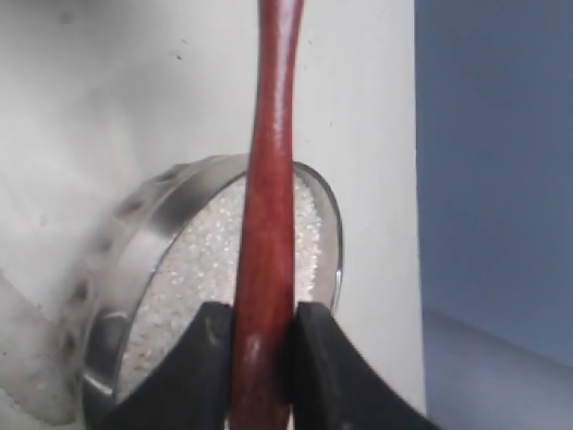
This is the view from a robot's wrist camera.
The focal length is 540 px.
Query: Depth of the surface at (528,147) from the viewer? Reply in plain English.
Result: Approximately 715 millimeters.
Query: Depth of the surface at (324,86) from the viewer? Reply in plain English.
Result: Approximately 327 millimeters.
Query: Depth of the surface at (426,338) from the viewer? Reply in plain English.
Result: Approximately 1137 millimeters.
Query: Depth of the surface at (98,259) from the viewer? Reply in plain English.
Result: Approximately 176 millimeters.
